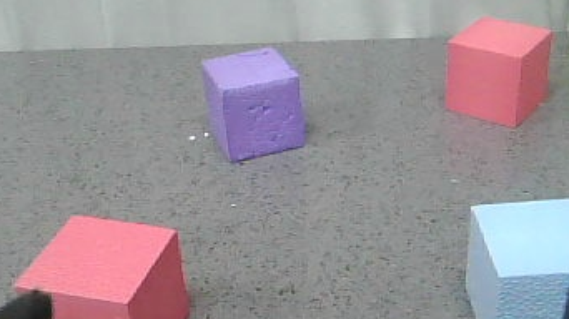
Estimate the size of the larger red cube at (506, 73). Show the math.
True size ≈ 8.2 cm
Edge pixels: (448, 62), (547, 81)
Size in the image = sqrt((547 - 448)^2 + (81 - 62)^2) = 101 px
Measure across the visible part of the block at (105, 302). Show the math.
True size ≈ 9.5 cm
Edge pixels: (14, 288), (187, 315)
Size in the image = sqrt((187 - 14)^2 + (315 - 288)^2) = 175 px
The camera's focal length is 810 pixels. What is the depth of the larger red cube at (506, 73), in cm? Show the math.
Distance = focal length * true size / size in the image = 810 * 8.2 / 101 = 65.8 cm
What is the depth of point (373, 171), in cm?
58.4
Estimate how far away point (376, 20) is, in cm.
77.8
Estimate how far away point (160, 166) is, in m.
0.599
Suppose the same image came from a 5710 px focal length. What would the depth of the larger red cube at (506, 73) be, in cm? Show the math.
Distance = focal length * true size / size in the image = 5710 * 8.2 / 101 = 463.6 cm
